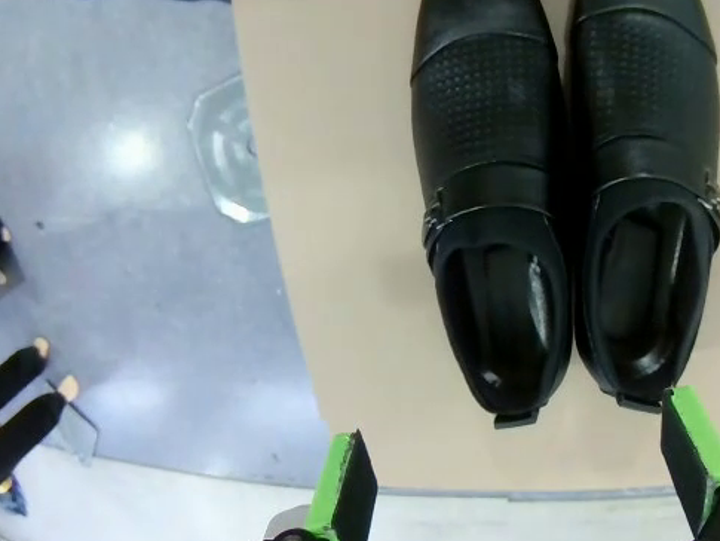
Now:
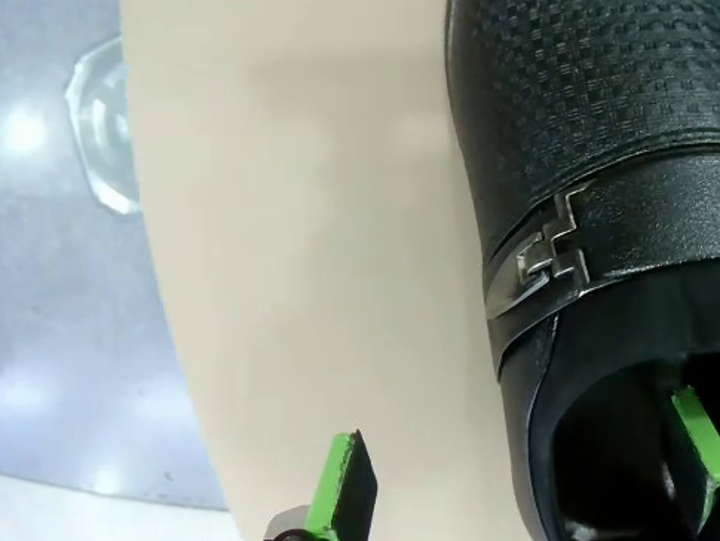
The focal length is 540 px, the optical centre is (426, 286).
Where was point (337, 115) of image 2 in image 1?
[365, 156]
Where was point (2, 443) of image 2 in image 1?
[118, 431]
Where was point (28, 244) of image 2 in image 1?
[151, 252]
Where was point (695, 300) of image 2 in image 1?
[473, 225]
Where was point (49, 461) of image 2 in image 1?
[163, 446]
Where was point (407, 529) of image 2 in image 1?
[421, 405]
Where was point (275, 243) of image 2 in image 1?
[338, 223]
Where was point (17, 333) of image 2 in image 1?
[138, 330]
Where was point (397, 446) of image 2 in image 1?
[410, 343]
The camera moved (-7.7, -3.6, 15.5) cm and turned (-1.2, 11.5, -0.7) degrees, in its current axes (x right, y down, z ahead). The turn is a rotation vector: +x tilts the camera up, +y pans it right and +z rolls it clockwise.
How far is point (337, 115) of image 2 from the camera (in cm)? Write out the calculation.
Match in image 1: (365, 156)
Lens distortion: too large to triangulate
Depth by eye ≈ 17.2 cm
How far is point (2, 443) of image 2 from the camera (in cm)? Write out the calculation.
Match in image 1: (118, 431)
Lens distortion: too large to triangulate
Depth by eye ≈ 144.4 cm
